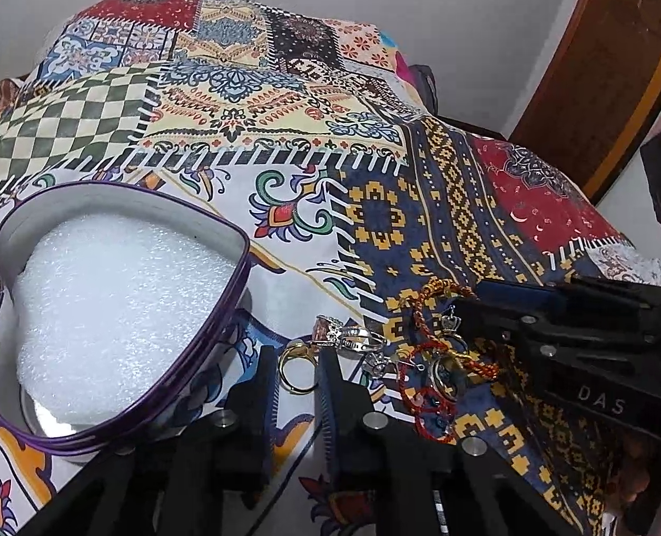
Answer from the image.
* **the purple heart-shaped tin at (220,317) distance from lens:** 0.090 metres
* **the stone at (344,335) ↔ the patchwork bedspread at (244,96) distance:** 0.168 metres
* **the patchwork bedspread at (244,96) distance from lens:** 0.192 metres
* **dist the surface at (270,131) to the purple heart-shaped tin at (220,317):** 0.128 metres
* **front-most of the surface at (136,131), the surface at (389,152):** The surface at (136,131)
* **the surface at (263,317) depth beyond the surface at (343,535):** 0.051 metres
* **the stone at (344,335) range from camera:** 0.136 metres
* **camera-nearest of the surface at (447,202) and the surface at (301,300):** The surface at (301,300)
